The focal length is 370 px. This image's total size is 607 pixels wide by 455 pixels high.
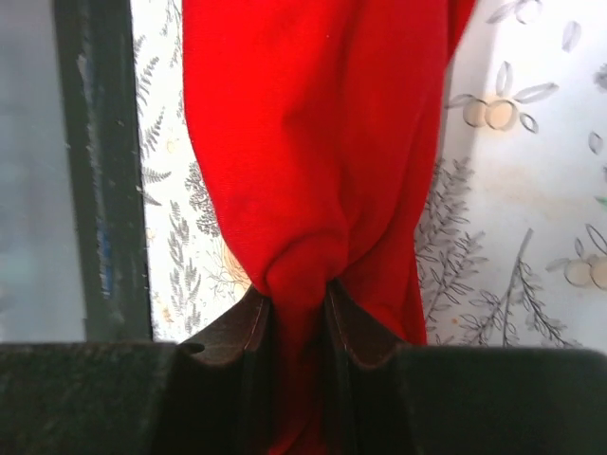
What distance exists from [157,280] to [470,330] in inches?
8.87

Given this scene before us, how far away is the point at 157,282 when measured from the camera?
285mm

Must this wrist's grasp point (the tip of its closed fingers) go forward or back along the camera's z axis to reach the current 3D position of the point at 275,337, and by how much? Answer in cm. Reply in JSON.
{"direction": "back", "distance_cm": 4.1}

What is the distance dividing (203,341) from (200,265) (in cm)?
17.4

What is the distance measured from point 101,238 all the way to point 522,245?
1.081 feet

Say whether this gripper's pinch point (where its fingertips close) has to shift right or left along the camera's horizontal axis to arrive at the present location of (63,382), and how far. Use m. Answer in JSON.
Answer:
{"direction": "left", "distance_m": 0.020}

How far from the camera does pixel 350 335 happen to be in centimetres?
8.4

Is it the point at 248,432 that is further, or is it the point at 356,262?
the point at 356,262

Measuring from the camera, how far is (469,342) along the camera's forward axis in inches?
5.76

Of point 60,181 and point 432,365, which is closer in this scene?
point 432,365

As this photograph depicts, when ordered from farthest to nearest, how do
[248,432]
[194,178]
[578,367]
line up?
[194,178], [248,432], [578,367]

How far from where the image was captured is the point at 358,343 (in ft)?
0.257

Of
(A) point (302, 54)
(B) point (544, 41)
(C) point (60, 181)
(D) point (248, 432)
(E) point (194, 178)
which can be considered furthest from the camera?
(C) point (60, 181)

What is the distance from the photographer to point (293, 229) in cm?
10.0

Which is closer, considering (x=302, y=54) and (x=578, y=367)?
(x=578, y=367)

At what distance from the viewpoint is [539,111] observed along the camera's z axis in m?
0.119

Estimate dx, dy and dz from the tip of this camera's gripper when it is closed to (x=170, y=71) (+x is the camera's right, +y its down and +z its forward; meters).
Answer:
(-0.081, -0.118, 0.080)

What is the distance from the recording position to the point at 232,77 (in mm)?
96

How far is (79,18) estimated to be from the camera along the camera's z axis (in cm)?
28.7

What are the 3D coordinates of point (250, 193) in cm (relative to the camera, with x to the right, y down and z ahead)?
(-1.4, -1.0, 10.0)

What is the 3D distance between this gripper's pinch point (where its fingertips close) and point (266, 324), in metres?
0.057

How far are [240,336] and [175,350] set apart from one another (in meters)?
0.046

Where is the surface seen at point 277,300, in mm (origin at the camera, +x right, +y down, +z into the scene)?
(-8, 20, 106)

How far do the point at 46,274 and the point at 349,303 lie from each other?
46.5cm

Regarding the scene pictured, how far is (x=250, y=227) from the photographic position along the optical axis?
0.334 ft

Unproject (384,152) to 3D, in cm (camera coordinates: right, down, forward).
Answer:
(2.5, -2.4, 11.3)

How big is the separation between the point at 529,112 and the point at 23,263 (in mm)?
590
